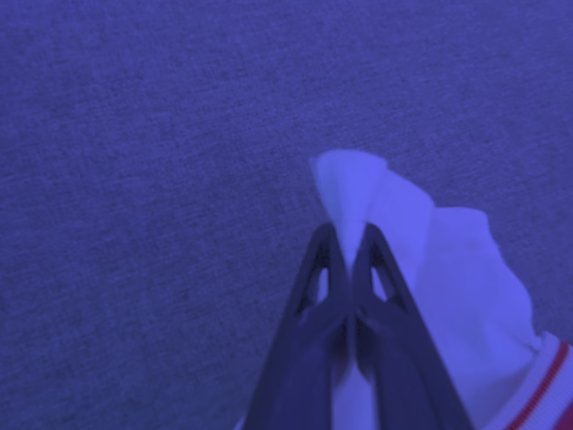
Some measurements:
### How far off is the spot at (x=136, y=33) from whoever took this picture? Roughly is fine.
About 17 cm.

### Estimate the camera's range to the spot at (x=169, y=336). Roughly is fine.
About 15 cm.

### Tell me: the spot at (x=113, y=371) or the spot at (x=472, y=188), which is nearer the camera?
The spot at (x=113, y=371).

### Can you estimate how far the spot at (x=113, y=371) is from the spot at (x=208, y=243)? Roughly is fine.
About 4 cm.

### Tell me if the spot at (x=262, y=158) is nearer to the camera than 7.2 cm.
No.

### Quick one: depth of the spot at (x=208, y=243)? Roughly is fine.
About 16 cm.

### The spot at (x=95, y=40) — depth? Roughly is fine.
About 17 cm.

